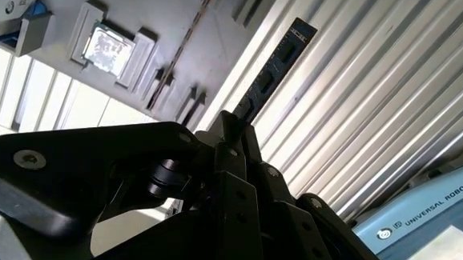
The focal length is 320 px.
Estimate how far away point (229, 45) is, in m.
0.28
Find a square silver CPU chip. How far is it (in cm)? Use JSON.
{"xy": [109, 50], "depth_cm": 27.4}
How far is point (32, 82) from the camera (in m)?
0.31
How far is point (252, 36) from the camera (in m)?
0.28
